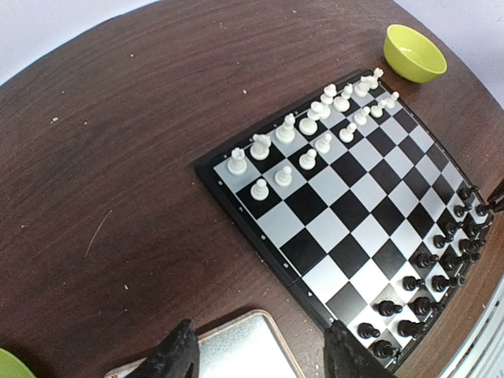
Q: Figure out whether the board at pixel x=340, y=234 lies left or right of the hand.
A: right
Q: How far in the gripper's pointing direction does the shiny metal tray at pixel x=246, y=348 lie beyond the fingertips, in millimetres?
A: roughly 72 millimetres
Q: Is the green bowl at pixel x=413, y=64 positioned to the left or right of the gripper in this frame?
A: right
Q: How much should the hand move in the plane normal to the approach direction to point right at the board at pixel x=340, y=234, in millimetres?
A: 74 millimetres right and 44 millimetres down
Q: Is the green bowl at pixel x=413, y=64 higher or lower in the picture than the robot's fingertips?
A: higher
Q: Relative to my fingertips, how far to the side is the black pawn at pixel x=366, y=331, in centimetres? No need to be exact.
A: 9 centimetres right
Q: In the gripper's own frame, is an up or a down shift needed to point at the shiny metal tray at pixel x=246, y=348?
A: down
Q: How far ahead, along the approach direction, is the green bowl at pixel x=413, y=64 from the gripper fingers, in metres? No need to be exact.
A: roughly 0.29 metres
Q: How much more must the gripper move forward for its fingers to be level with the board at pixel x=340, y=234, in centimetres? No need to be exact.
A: roughly 14 centimetres
